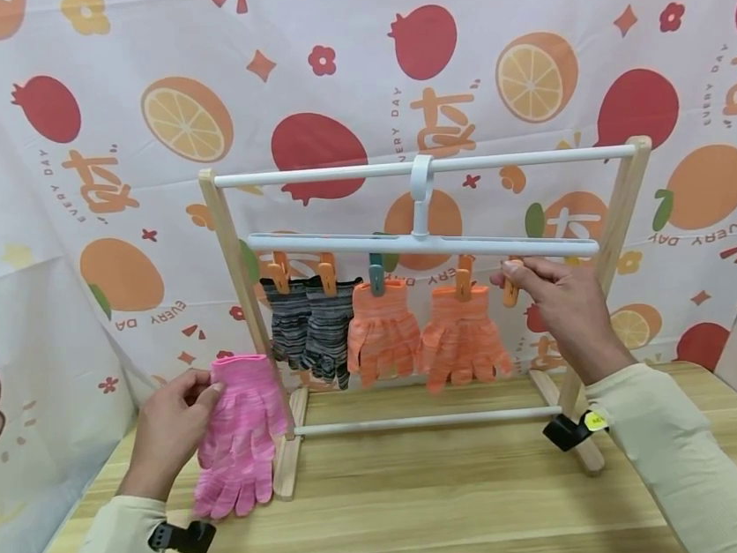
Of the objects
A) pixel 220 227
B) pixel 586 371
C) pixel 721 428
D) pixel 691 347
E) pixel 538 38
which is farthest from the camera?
pixel 691 347

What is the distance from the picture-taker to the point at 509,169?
542mm

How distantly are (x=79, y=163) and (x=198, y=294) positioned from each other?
231 millimetres

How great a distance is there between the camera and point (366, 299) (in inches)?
19.22

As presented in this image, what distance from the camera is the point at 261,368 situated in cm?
50.1

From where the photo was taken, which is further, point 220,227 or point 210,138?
point 210,138

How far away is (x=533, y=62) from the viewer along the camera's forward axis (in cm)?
48.0

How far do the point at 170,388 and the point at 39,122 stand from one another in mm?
377

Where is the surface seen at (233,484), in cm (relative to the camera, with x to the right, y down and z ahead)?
(-18.4, 31.5, 56.5)

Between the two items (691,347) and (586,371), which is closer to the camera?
(586,371)

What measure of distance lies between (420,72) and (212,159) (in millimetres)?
271

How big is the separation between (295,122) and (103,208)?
0.281 m

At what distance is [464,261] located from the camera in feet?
1.495

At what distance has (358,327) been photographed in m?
0.504

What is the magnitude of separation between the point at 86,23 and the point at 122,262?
1.014ft

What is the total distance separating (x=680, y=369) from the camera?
0.723m

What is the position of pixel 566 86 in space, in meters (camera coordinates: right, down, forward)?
(0.237, -0.251, 0.497)

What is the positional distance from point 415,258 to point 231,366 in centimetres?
29.0

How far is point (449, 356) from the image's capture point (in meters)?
0.523

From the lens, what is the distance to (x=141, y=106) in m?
0.481

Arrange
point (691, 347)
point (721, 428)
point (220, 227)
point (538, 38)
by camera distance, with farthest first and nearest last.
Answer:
point (691, 347) > point (721, 428) > point (538, 38) > point (220, 227)

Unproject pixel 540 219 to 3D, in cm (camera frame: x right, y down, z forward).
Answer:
(24.6, -8.9, 59.0)
